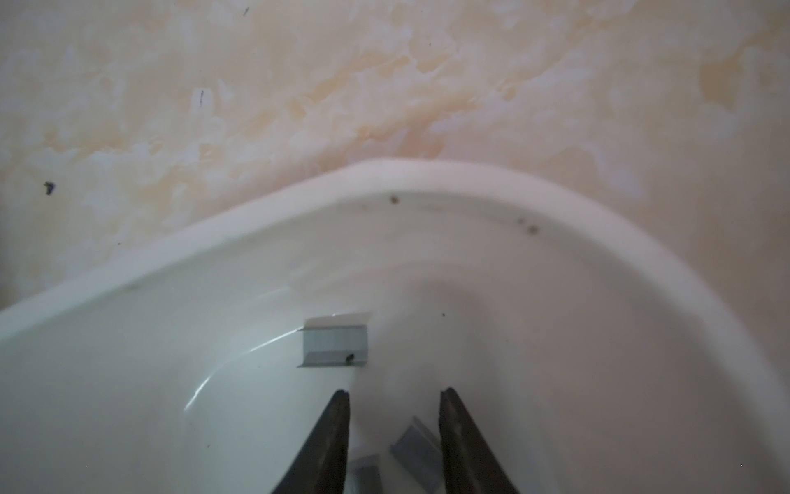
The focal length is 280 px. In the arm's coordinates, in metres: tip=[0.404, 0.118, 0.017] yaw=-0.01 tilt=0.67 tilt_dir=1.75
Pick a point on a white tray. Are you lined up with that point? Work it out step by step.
White tray: pixel (427, 171)
Where the gripper would land if lowered vertically: (391, 401)
Gap right in the image: about 0.014 m
Gap up in the image: about 0.051 m
Image right, in the arm's axes = (cos(yaw), sin(yaw)) = (cos(-0.01), sin(-0.01)) = (1.000, -0.010)
Image up, in the arm's axes = (-sin(yaw), cos(yaw)) = (0.010, 1.000)
Move = gap right * image right + gap up * image up = 0.014 * (1.000, -0.010) + 0.051 * (0.010, 1.000) = (0.015, 0.051) m
Goal = tip + move = (0.404, 0.118) + (0.015, 0.051) = (0.419, 0.169) m
Length of the move = sqrt(0.015^2 + 0.051^2) = 0.053 m
Lined up (within 0.02 m)? 0.053 >= 0.02, so no
